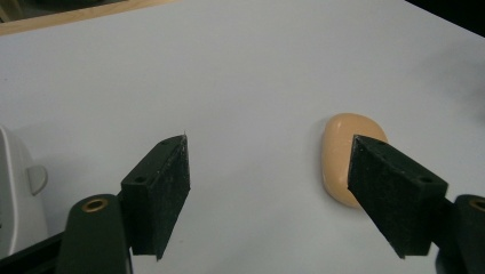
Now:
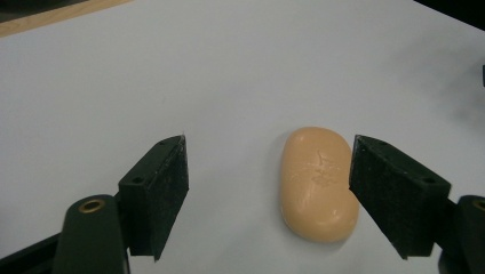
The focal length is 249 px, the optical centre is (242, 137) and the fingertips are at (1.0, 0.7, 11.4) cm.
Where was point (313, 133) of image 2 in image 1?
[350, 118]
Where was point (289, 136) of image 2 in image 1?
[329, 120]
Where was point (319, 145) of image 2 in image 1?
[356, 128]
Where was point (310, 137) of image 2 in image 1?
[347, 122]
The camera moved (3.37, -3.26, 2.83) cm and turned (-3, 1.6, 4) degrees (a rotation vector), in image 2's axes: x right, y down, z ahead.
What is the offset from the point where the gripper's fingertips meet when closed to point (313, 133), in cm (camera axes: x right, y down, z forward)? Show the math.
In image 1: (350, 118)
Lens distortion: small
Corrected for the turn = (350, 118) rotated by (3, -1.6, -4) degrees = (340, 98)
Disparity in y = 98 − 133 = -35 px
Pixels from centre = 98 − 137 = -39 px
Depth = (focal length × move down − pixels from centre × move ahead) ÷ disparity = (249 × (-3.26) − (-39) × 2.83) ÷ (-35) = (-811.74 − (-110.37)) ÷ (-35) = -701.37 ÷ (-35) = 20.0 cm
Right of the camera = (x − centre x) × depth ÷ focal length = (313 − 242) × 20.0 ÷ 249 = 5.7 cm
Down from the camera = (y − centre y) × depth ÷ focal length = (133 − 137) × 20.0 ÷ 249 = -0.3 cm
From the fingertips = (right, down, depth) − fingertips = (5.7, -0.3, 20.0) − (1.0, 0.7, 11.4) = (4.7, -1.0, 8.6) cm
Between the fingers? no
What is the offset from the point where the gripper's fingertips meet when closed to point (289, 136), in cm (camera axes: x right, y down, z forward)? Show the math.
In image 1: (329, 120)
Lens distortion: small
Corrected for the turn = (329, 120) rotated by (3, -1.6, -4) degrees = (320, 101)
Disparity in y = 101 − 136 = -35 px
Pixels from centre = 101 − 137 = -36 px
Depth = (focal length × move down − pixels from centre × move ahead) ÷ disparity = (249 × (-3.26) − (-36) × 2.83) ÷ (-35) = (-811.74 − (-101.88)) ÷ (-35) = -709.86 ÷ (-35) = 20.3 cm
Right of the camera = (x − centre x) × depth ÷ focal length = (289 − 242) × 20.3 ÷ 249 = 3.8 cm
Down from the camera = (y − centre y) × depth ÷ focal length = (136 − 137) × 20.3 ÷ 249 = -0.1 cm
From the fingertips = (right, down, depth) − fingertips = (3.8, -0.1, 20.3) − (1.0, 0.7, 11.4) = (2.8, -0.8, 8.9) cm
Between the fingers? no
